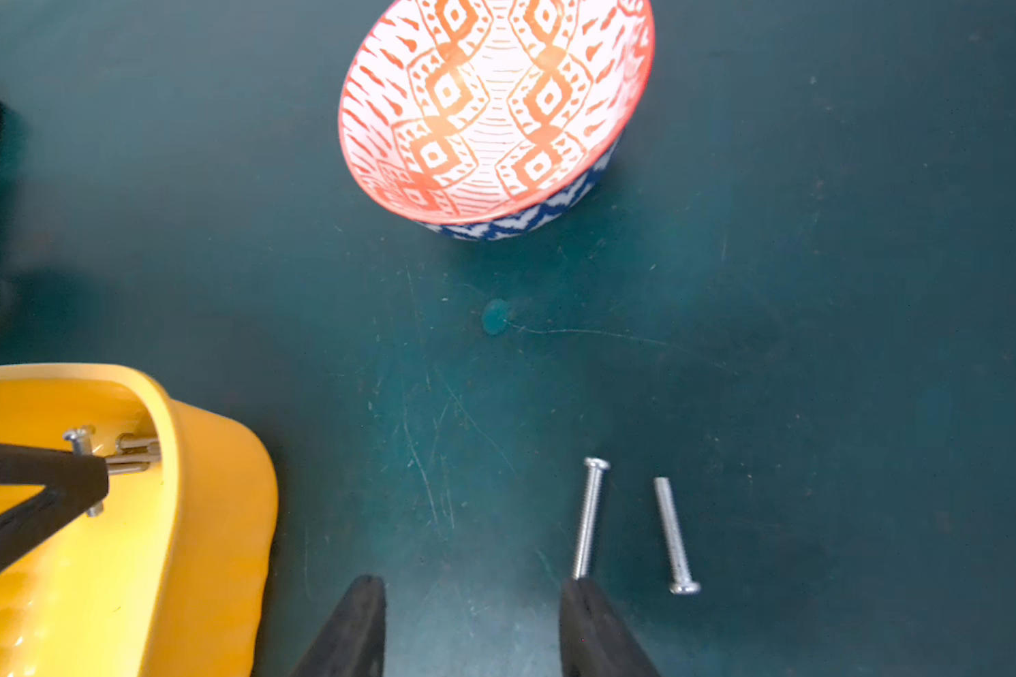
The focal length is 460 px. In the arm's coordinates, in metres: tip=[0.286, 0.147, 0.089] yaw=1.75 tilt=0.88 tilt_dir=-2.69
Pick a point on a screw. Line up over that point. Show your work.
Screw: pixel (686, 585)
Going straight down, the gripper lands at: (528, 578)
Offset right in the picture ≈ 0.051 m
Offset up in the picture ≈ 0.000 m
Picture right, in the arm's axes = (cos(yaw), sin(yaw)) = (cos(1.75), sin(1.75)) = (-0.178, 0.984)
Picture up, in the arm's axes = (-sin(yaw), cos(yaw)) = (-0.984, -0.178)
Move = offset right × picture right + offset up × picture up = 0.051 × (-0.178, 0.984) + 0.000 × (-0.984, -0.178) = (-0.009, 0.050) m
Goal = tip + move = (0.286, 0.147) + (-0.009, 0.050) = (0.277, 0.197) m
Length of the move = √((-0.009)² + 0.050²) = 0.051 m
Lined up before the move (within 0.02 m)? 0.051 ≥ 0.02, so no
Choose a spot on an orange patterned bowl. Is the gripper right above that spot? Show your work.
Orange patterned bowl: pixel (499, 69)
Going straight down, the gripper lands at: (528, 578)
Offset right in the picture ≈ 0.002 m
Offset up in the picture ≈ 0.202 m
Picture right, in the arm's axes = (cos(yaw), sin(yaw)) = (cos(1.75), sin(1.75)) = (-0.178, 0.984)
Picture up, in the arm's axes = (-sin(yaw), cos(yaw)) = (-0.984, -0.178)
Move = offset right × picture right + offset up × picture up = 0.002 × (-0.178, 0.984) + 0.202 × (-0.984, -0.178) = (-0.199, -0.034) m
Goal = tip + move = (0.286, 0.147) + (-0.199, -0.034) = (0.087, 0.113) m
Length of the move = √((-0.199)² + (-0.034)²) = 0.202 m
Lined up (within 0.02 m)? 0.202 ≥ 0.02, so no
